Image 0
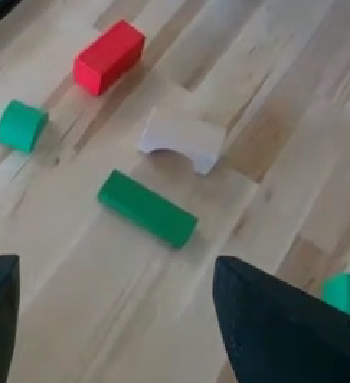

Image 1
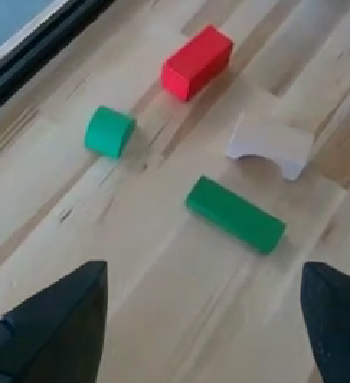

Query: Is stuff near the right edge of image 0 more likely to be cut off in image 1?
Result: yes
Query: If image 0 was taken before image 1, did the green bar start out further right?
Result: no
